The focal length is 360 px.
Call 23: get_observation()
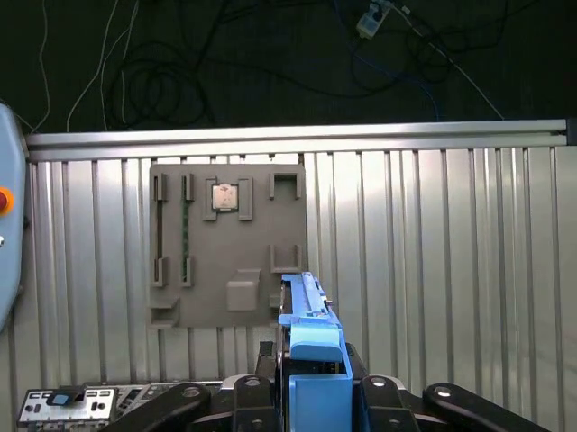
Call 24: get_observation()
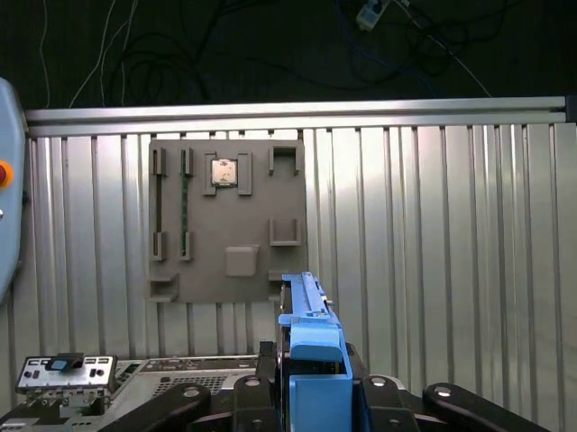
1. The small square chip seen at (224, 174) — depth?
46.6 centimetres
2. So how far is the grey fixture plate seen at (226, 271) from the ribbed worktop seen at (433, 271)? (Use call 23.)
28.6 centimetres
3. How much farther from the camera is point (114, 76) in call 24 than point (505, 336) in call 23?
81.8 centimetres
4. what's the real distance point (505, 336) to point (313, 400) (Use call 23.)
50.1 centimetres
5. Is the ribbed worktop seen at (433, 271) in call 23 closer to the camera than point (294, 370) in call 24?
no
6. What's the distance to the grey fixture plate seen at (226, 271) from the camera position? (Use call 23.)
47.6 centimetres
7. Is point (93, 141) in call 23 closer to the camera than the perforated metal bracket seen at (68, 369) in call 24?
no
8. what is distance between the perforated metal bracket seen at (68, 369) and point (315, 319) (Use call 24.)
32.6 centimetres
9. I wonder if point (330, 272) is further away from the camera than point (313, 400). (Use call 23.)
yes
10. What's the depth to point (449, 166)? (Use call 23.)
49.8 centimetres
